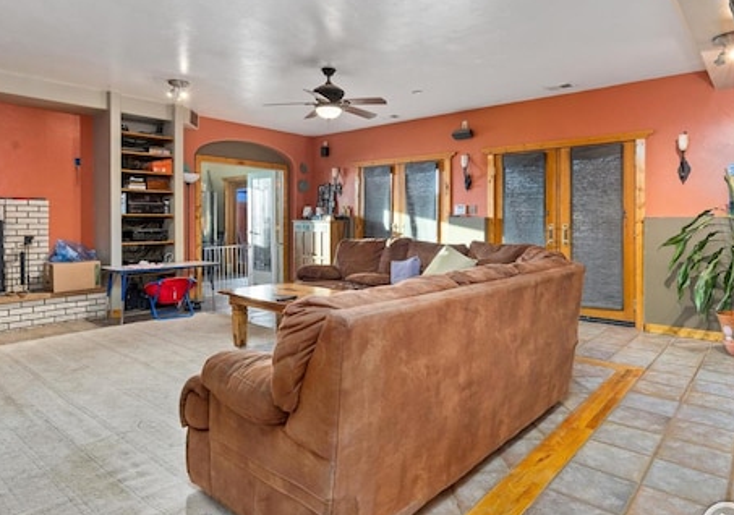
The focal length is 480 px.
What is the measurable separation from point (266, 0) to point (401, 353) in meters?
2.76

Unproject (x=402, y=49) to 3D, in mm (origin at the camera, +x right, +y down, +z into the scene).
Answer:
(323, -1864, 4166)

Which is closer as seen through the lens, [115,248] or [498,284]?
[498,284]

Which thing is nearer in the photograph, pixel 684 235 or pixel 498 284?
pixel 498 284

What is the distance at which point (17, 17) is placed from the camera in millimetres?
3550

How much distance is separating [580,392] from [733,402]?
3.00ft

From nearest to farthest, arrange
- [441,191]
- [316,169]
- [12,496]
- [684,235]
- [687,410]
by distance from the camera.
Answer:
[12,496]
[687,410]
[684,235]
[441,191]
[316,169]

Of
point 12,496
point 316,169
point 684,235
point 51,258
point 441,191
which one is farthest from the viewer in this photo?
point 316,169

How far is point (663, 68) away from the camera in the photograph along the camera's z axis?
4.61m

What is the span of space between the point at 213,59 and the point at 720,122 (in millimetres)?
4971

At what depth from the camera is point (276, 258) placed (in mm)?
8403

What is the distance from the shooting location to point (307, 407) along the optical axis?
152cm

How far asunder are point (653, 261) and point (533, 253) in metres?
2.52

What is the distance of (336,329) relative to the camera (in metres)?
1.45

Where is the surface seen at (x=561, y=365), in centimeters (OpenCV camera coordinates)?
(119, 65, 289)

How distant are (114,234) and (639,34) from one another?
5.84 meters

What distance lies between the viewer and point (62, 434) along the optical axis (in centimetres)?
267

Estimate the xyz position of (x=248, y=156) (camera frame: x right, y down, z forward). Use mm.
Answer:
(-1894, -1646, 7674)

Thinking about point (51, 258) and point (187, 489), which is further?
point (51, 258)

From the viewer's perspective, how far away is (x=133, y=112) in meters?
5.96

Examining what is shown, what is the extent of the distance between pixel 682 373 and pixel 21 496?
413 cm

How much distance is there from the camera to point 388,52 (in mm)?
4248

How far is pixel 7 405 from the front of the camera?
3.09 metres
